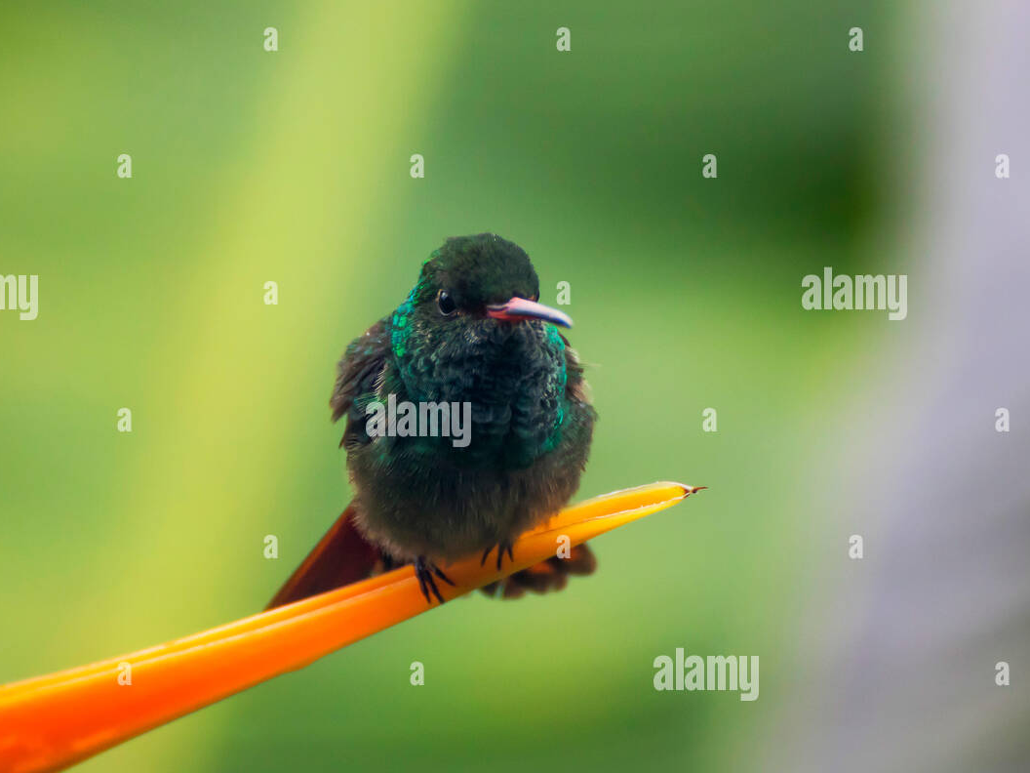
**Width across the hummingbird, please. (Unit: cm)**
4.1 centimeters

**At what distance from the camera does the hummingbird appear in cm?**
17.3 centimeters

